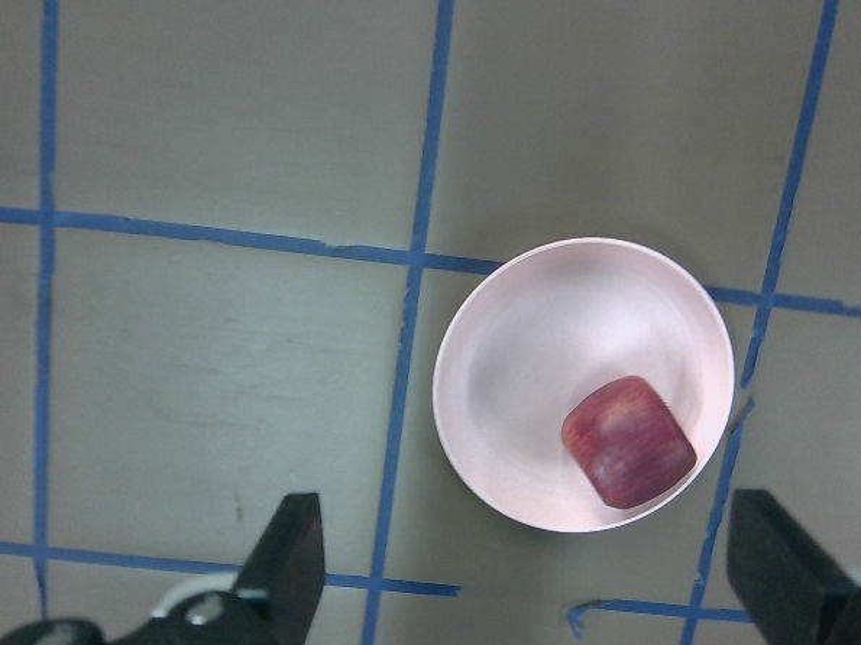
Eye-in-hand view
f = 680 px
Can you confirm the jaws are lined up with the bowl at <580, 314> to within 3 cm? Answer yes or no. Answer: no
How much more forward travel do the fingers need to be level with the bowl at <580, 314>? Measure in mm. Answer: 304 mm
